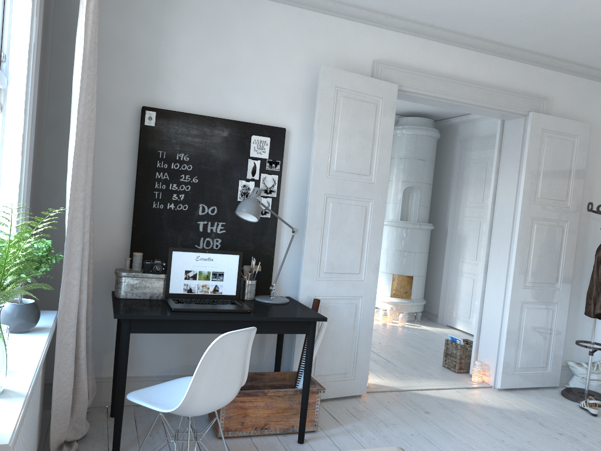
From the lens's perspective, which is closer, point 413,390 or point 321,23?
point 321,23

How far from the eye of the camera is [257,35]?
3.51 m

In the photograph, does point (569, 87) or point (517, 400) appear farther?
point (569, 87)

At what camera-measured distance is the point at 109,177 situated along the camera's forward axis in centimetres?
325

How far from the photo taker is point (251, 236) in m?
3.54

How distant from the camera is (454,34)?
395 cm

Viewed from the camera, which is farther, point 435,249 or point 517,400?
point 435,249

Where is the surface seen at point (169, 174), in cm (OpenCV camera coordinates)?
(-83, -39, 332)

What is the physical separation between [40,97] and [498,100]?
3335mm

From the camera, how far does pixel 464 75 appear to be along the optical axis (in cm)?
412

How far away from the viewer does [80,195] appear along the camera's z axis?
2.46 m

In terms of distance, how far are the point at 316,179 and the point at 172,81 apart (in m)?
1.13

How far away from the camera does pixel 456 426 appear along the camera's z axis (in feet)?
11.6

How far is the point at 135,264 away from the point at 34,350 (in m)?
1.19

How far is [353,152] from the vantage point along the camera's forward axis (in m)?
3.69

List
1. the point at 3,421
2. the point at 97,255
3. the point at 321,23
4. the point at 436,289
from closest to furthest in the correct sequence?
the point at 3,421 < the point at 97,255 < the point at 321,23 < the point at 436,289

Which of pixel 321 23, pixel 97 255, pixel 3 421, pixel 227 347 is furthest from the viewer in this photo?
pixel 321 23

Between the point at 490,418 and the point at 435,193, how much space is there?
14.0ft

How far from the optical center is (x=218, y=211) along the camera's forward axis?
3.45m

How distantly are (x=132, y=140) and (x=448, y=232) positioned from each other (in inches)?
193

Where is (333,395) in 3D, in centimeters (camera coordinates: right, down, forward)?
(24, 117, 379)

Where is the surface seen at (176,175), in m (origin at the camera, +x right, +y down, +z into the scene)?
(-0.79, -0.38, 3.34)

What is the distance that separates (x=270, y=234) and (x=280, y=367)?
98 centimetres
